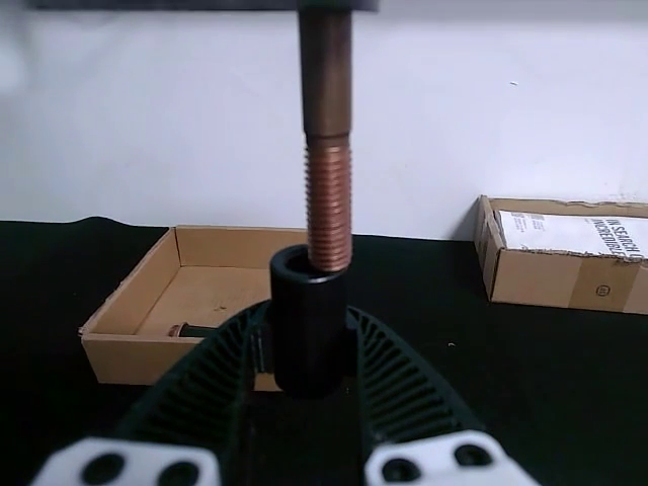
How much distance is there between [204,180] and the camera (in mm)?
456

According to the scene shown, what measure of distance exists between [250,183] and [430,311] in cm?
21.1

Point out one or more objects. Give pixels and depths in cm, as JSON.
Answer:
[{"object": "black sleeve", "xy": [306, 335], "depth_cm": 11.3}, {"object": "cardboard box", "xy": [123, 349], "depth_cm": 27.6}]

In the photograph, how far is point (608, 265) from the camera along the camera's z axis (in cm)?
33.7

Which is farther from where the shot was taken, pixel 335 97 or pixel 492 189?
pixel 492 189

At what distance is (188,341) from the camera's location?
270mm

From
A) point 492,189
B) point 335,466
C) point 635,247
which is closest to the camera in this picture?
point 335,466

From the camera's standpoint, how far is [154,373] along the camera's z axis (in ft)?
0.93

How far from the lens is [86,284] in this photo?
40.2cm

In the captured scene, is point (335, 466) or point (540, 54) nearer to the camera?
point (335, 466)

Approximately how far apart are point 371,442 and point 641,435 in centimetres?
26.1

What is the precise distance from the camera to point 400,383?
0.10 meters

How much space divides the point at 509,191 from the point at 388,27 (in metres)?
0.18

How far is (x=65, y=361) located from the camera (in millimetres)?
320

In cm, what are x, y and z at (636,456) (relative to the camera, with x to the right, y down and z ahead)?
(17.3, 12.0, 24.8)

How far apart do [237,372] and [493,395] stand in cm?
23.8

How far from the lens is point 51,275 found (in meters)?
0.41

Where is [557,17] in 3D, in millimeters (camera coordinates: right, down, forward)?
(186, -171, 359)
